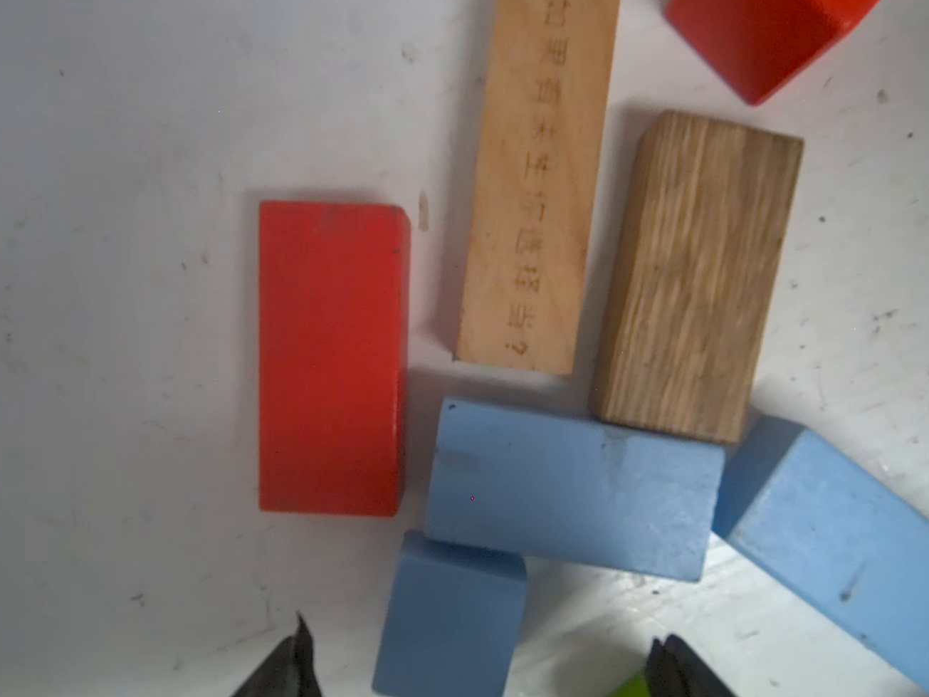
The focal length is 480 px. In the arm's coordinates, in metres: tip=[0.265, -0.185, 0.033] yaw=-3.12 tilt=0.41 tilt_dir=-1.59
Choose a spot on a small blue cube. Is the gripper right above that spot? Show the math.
Small blue cube: pixel (446, 618)
Going straight down, the gripper lands at: (477, 630)
Gap right in the image ~ -0.007 m
Gap up in the image ~ 0.003 m
Image right, in the arm's axes = (cos(yaw), sin(yaw)) = (cos(-3.12), sin(-3.12)) = (-1.000, -0.022)
Image up, in the arm's axes = (-sin(yaw), cos(yaw)) = (0.022, -1.000)
Move = gap right * image right + gap up * image up = -0.007 * (-1.000, -0.022) + 0.003 * (0.022, -1.000) = (0.007, -0.003) m
Goal = tip + move = (0.265, -0.185) + (0.007, -0.003) = (0.272, -0.188) m
Length of the move = sqrt(0.007**2 + (-0.003)**2) = 0.008 m
Lined up (within 0.02 m)? 0.008 < 0.02, so yes
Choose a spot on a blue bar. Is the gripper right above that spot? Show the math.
Blue bar: pixel (574, 486)
Going straight down, the gripper lands at: (477, 630)
Gap right in the image ~ 0.021 m
Gap up in the image ~ 0.031 m
Image right, in the arm's axes = (cos(yaw), sin(yaw)) = (cos(-3.12), sin(-3.12)) = (-1.000, -0.022)
Image up, in the arm's axes = (-sin(yaw), cos(yaw)) = (0.022, -1.000)
Move = gap right * image right + gap up * image up = 0.021 * (-1.000, -0.022) + 0.031 * (0.022, -1.000) = (-0.020, -0.031) m
Goal = tip + move = (0.265, -0.185) + (-0.020, -0.031) = (0.245, -0.216) m
Length of the move = sqrt((-0.020)**2 + (-0.031)**2) = 0.037 m
Lined up (within 0.02 m)? 0.037 >= 0.02, so no
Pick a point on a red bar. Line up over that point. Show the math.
Red bar: pixel (329, 354)
Going straight down, the gripper lands at: (477, 630)
Gap right in the image ~ -0.031 m
Gap up in the image ~ 0.057 m
Image right, in the arm's axes = (cos(yaw), sin(yaw)) = (cos(-3.12), sin(-3.12)) = (-1.000, -0.022)
Image up, in the arm's axes = (-sin(yaw), cos(yaw)) = (0.022, -1.000)
Move = gap right * image right + gap up * image up = -0.031 * (-1.000, -0.022) + 0.057 * (0.022, -1.000) = (0.032, -0.056) m
Goal = tip + move = (0.265, -0.185) + (0.032, -0.056) = (0.297, -0.241) m
Length of the move = sqrt(0.032**2 + (-0.056)**2) = 0.064 m
Lined up before moving (within 0.02 m)? 0.064 >= 0.02, so no
